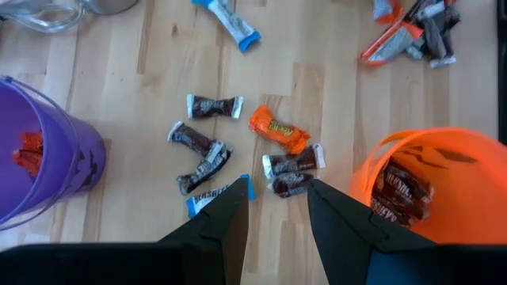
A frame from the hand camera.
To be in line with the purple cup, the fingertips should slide 20.6cm to the left.
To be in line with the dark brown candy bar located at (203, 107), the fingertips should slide 8.0cm to the left.
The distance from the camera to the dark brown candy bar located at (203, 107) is 33.5cm.
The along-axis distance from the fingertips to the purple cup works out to 15.0cm.
